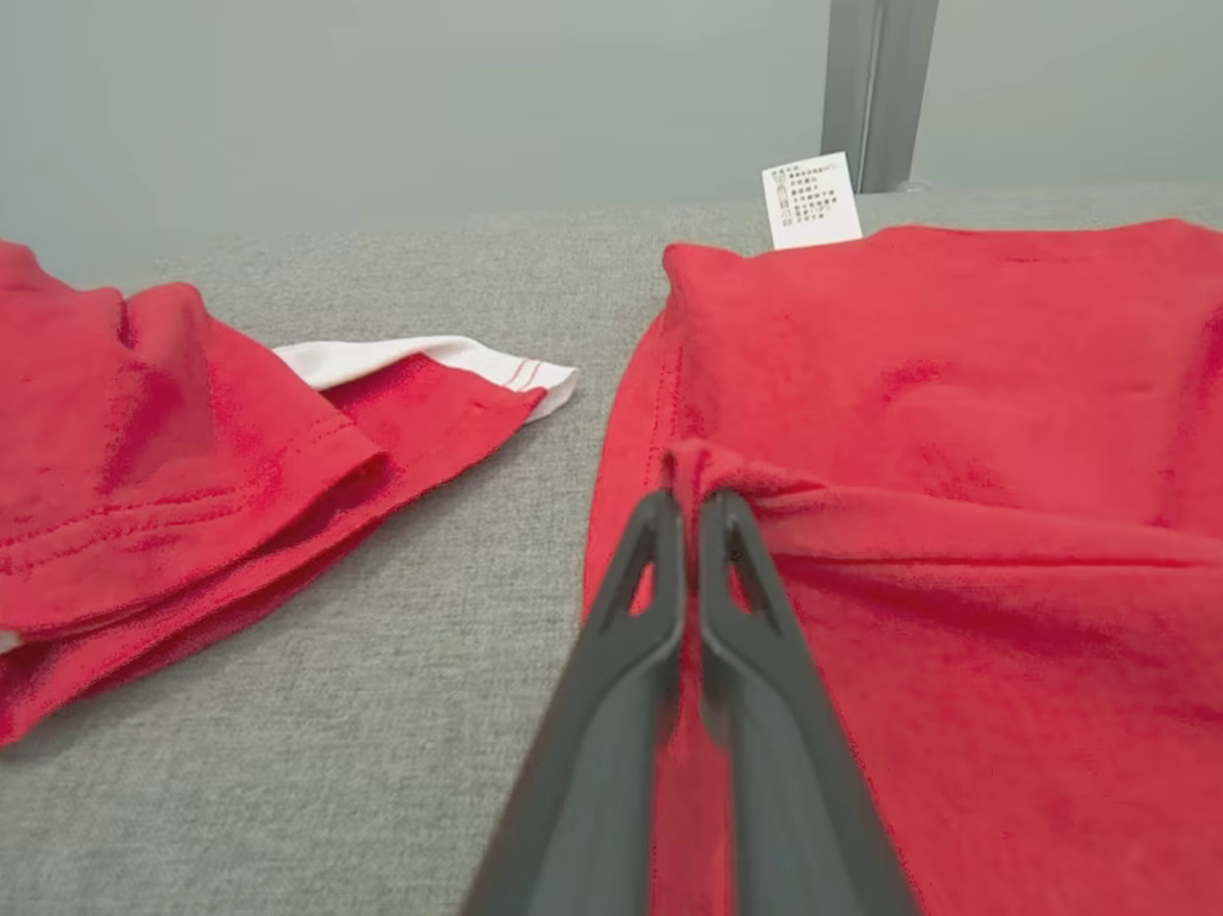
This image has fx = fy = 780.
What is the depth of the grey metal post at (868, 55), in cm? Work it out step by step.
Actual size ≈ 7.3 cm
Endpoints: (827, 52), (928, 61)
Size in the image = √((928 − 827)² + (61 − 52)²) = 101 px
Depth = focal length × actual size ÷ size in the image = 780 × 7.3 ÷ 101 = 56.4 cm
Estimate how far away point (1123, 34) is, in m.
0.53
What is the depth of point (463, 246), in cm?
29.3
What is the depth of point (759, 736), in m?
0.07
